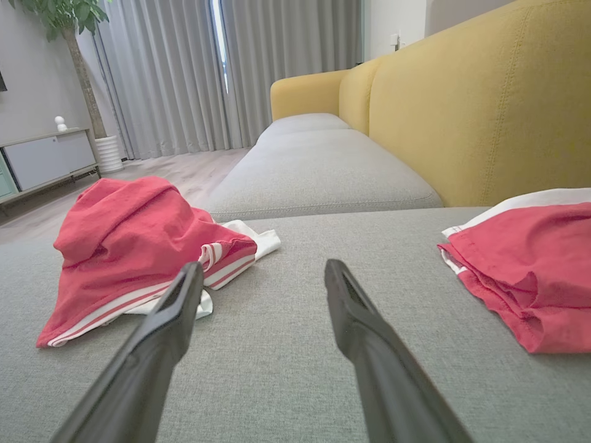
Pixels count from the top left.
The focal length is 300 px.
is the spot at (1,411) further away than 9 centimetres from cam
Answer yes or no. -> yes
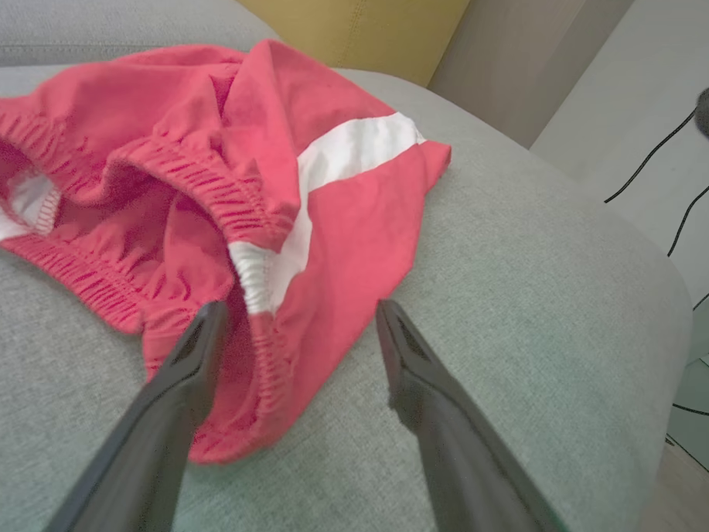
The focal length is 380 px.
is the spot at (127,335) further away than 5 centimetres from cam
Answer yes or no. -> yes
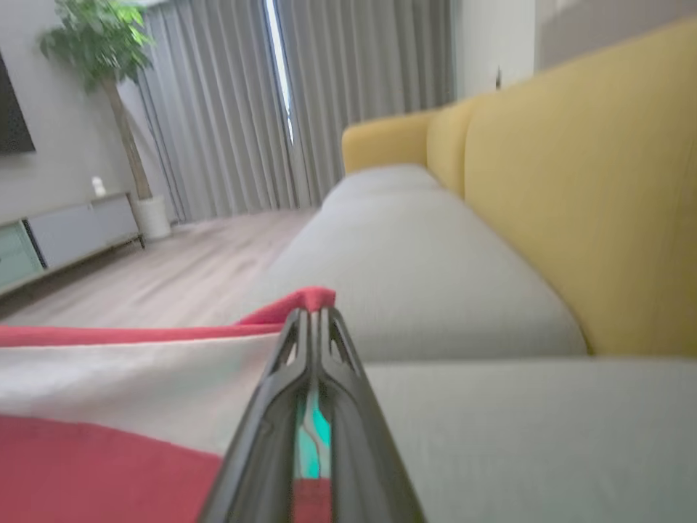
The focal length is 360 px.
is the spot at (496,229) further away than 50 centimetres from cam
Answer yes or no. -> yes
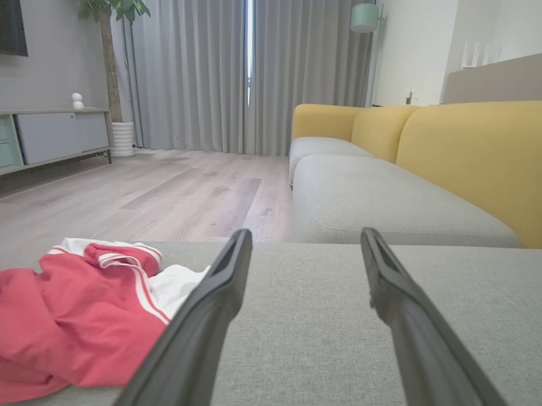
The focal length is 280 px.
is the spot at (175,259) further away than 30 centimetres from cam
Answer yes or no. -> yes
